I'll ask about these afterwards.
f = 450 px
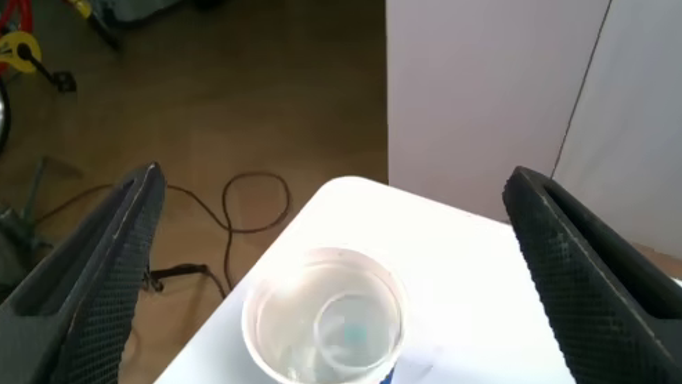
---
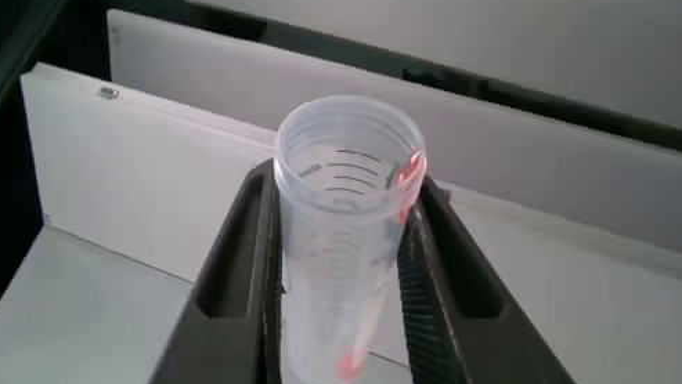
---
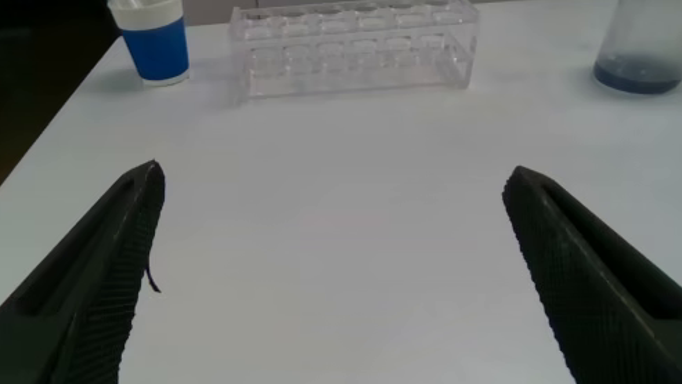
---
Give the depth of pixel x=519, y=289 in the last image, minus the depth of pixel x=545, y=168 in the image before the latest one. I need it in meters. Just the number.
-0.719
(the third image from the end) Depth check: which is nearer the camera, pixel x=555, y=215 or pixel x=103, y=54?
pixel x=555, y=215
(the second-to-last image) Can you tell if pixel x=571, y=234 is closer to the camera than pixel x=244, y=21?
Yes
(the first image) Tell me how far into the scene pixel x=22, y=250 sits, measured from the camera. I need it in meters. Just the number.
1.172
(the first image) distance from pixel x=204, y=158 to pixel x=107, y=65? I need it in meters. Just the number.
1.132
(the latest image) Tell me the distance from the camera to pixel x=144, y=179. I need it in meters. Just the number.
0.099
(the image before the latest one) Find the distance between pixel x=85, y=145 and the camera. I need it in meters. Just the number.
0.923
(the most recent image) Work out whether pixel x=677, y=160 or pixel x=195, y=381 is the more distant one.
pixel x=677, y=160
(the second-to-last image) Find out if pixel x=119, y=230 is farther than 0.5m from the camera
Yes
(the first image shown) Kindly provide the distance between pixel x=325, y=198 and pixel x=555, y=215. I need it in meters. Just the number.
0.285
